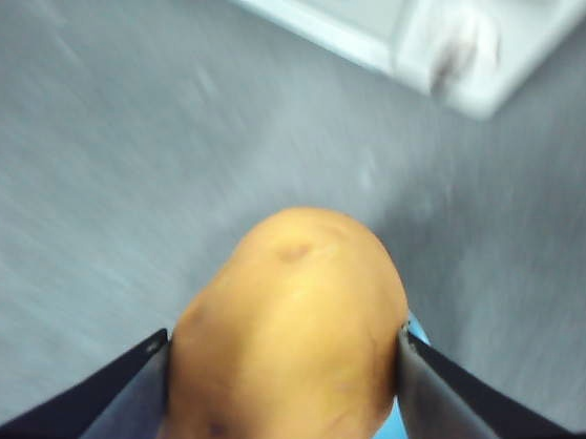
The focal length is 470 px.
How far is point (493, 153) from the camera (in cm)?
30.2
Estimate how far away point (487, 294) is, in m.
0.29
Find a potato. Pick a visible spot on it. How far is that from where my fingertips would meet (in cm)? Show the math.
Where the fingertips would meet: at (282, 341), depth ≈ 13.4 cm
Potato: at (281, 357), depth ≈ 10.4 cm
Forward = object depth − fingertip depth = 10.4 − 13.4 = -3.0 cm
Right of the fingertips ≈ 0.0 cm
Down from the fingertips ≈ -0.2 cm
Distance = √(forward² + right² + down²) = √((-3.0)² + 0.0² + (-0.2)²) = 3.0 cm
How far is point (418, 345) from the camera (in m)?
0.12
